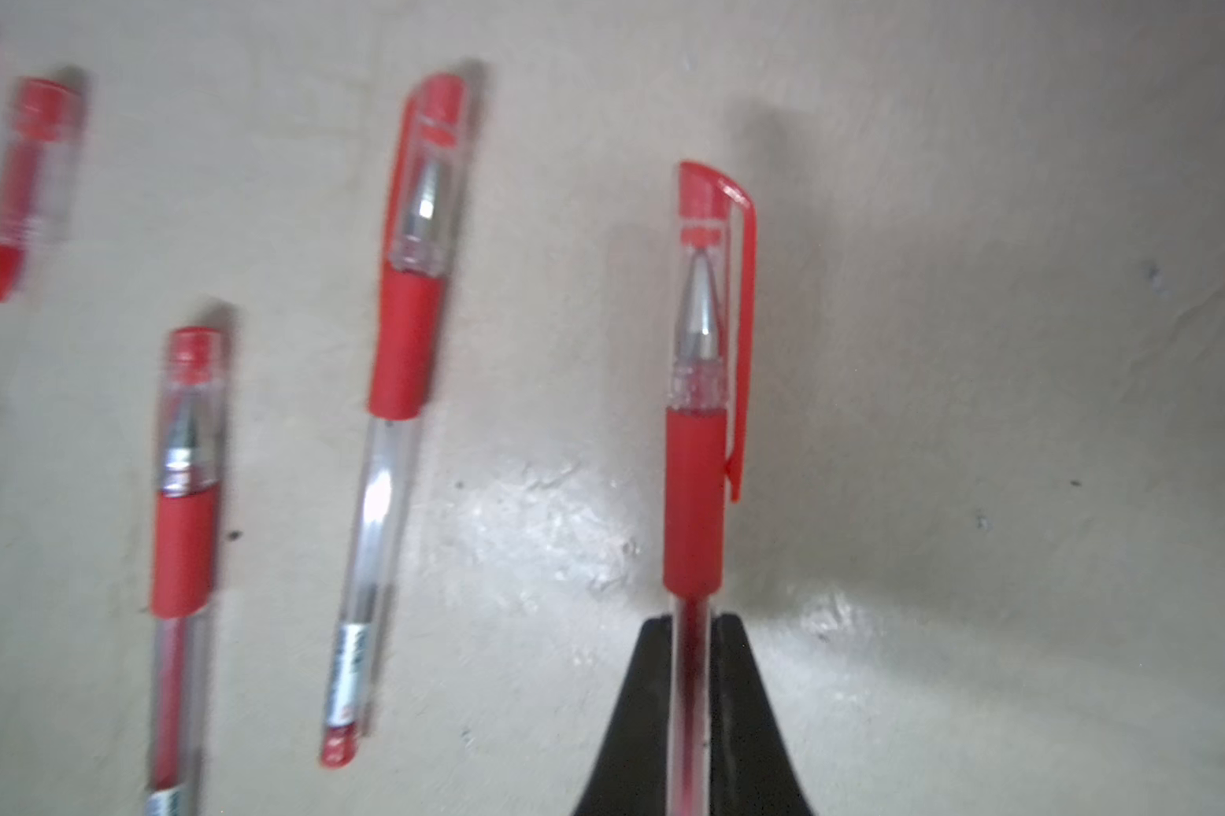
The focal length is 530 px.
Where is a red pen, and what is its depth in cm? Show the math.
Position in the image: (427, 160)
Edges: (339, 766), (442, 73)
Span in pixels = √((442 - 339)² + (766 - 73)²) = 701 px
Real span ≈ 14.9 cm
Distance from the camera = focal length × real span / span in pixels = 530 × 14.9 / 701 = 11.3 cm
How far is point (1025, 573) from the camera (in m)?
0.109
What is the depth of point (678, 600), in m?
0.090
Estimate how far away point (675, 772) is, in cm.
8.2
